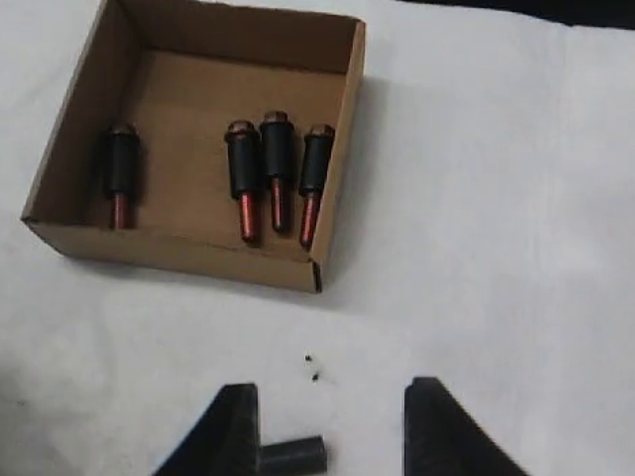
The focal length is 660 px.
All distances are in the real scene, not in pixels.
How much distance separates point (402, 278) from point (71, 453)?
19.0 cm

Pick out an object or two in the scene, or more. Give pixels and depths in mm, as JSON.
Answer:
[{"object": "cardboard box", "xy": [182, 248], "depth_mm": 323}, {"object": "black sleeve", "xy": [293, 460], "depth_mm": 316}]

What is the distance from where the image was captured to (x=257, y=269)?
0.335 meters

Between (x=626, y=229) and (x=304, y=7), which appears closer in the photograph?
(x=626, y=229)

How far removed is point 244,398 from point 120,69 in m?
0.331

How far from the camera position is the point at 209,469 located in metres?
0.089

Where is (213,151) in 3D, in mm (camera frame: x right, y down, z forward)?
(-61, -51, 395)

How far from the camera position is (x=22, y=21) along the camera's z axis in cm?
43.2

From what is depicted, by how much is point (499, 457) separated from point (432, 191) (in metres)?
0.299

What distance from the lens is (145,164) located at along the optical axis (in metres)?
0.392

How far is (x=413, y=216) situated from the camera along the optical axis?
1.233ft

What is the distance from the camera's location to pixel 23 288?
14.42 inches

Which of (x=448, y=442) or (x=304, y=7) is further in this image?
(x=304, y=7)

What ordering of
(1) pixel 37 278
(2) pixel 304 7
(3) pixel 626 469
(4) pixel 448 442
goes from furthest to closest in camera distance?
(2) pixel 304 7 → (1) pixel 37 278 → (3) pixel 626 469 → (4) pixel 448 442

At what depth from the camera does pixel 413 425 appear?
105 millimetres

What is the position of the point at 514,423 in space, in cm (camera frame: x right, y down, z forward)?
(9.8, 9.3, 33.3)

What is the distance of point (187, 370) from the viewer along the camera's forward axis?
348 mm

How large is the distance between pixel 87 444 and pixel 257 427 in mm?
262
